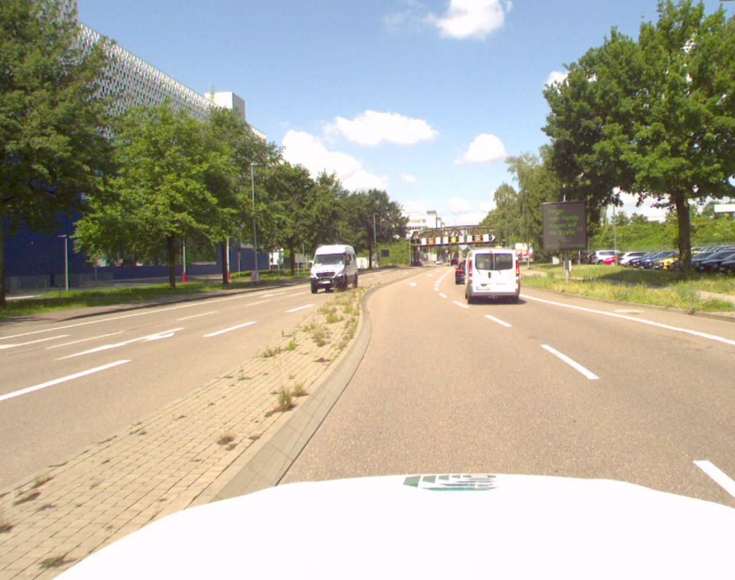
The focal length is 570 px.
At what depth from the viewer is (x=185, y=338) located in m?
14.1

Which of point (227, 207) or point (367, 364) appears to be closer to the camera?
point (367, 364)

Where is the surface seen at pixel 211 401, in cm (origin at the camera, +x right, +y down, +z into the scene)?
(-147, 106, 591)

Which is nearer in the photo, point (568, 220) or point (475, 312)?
point (475, 312)

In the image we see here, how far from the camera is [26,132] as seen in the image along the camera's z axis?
81.0 feet

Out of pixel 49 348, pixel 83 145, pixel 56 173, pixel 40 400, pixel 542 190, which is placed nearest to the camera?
pixel 40 400

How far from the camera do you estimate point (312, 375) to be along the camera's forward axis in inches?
282

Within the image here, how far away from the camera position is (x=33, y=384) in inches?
367

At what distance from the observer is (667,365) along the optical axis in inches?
301

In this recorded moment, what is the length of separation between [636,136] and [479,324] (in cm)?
1470

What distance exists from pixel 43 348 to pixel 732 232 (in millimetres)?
76123

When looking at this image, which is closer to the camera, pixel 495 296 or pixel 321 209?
pixel 495 296

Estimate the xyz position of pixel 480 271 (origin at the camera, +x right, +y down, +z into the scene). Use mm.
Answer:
(3989, -640, 19293)

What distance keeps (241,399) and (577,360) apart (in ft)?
16.6

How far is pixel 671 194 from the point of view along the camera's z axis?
88.1ft

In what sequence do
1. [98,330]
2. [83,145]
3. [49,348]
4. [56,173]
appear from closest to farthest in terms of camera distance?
[49,348], [98,330], [56,173], [83,145]

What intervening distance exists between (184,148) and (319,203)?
77.6ft

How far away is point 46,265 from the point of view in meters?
52.5

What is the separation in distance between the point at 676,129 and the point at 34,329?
26233mm

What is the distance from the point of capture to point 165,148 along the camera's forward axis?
135 ft

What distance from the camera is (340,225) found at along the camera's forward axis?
73.4m

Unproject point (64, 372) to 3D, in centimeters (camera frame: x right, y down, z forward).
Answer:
(-493, 131, 1035)

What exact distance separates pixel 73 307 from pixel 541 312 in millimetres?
22281
